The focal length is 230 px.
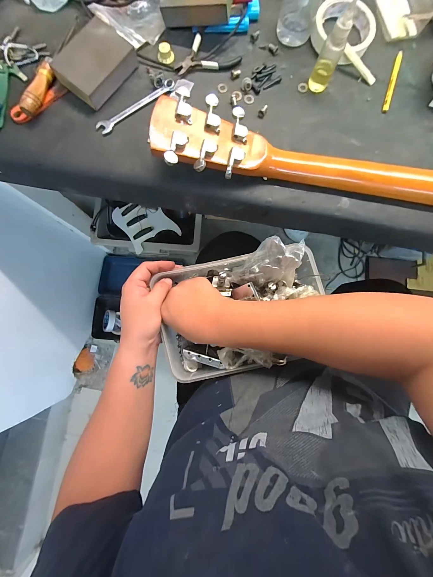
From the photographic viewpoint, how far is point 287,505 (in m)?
0.165

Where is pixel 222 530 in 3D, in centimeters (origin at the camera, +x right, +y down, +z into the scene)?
(0.4, 18.3, 16.9)

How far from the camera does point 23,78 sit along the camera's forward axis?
33.7 cm

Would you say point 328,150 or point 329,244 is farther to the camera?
point 329,244

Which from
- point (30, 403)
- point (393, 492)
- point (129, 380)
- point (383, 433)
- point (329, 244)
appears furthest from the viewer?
point (329, 244)

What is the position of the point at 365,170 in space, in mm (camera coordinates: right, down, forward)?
(208, -165, 315)

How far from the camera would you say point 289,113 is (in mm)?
348

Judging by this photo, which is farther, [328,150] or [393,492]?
[328,150]

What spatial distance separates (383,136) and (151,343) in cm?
47.8

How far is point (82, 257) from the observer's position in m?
0.905

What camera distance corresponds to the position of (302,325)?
11.11 inches

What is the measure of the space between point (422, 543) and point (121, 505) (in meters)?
0.284

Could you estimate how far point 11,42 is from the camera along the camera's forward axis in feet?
1.101

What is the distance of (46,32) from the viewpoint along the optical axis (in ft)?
1.152

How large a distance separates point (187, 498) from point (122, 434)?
165 millimetres

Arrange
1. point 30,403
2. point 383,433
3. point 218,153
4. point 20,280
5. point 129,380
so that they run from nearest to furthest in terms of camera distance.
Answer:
point 383,433 → point 218,153 → point 129,380 → point 20,280 → point 30,403

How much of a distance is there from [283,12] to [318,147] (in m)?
0.213

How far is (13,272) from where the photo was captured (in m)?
0.606

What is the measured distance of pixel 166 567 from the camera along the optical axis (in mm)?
162

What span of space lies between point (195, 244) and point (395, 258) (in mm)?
933

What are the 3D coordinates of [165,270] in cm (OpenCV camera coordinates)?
(-8.5, -3.0, 37.3)

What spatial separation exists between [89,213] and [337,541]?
98.0 centimetres

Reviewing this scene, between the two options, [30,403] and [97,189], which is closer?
[97,189]
